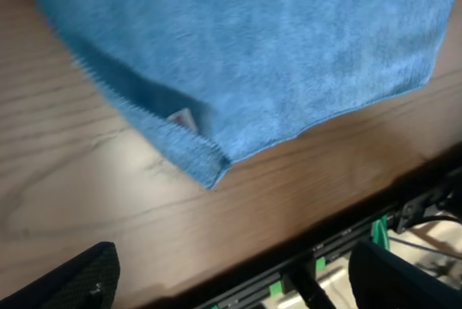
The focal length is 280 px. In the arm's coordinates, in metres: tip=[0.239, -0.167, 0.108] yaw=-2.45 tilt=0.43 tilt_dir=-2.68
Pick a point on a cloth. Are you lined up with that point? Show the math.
Cloth: at (270, 64)
Where the gripper would land: (158, 124)
Offset right in the image ~ 0.084 m
Offset up in the image ~ 0.031 m
Image right, in the arm's axes = (cos(yaw), sin(yaw)) = (cos(-2.45), sin(-2.45)) = (-0.770, -0.638)
Image up, in the arm's axes = (-sin(yaw), cos(yaw)) = (0.638, -0.770)
Move = offset right * image right + offset up * image up = 0.084 * (-0.770, -0.638) + 0.031 * (0.638, -0.770) = (-0.045, -0.077) m
New position = tip + move = (0.239, -0.167) + (-0.045, -0.077) = (0.194, -0.244) m
Length of the move = sqrt((-0.045)**2 + (-0.077)**2) = 0.089 m
Lined up (within 0.02 m)? 0.089 >= 0.02, so no
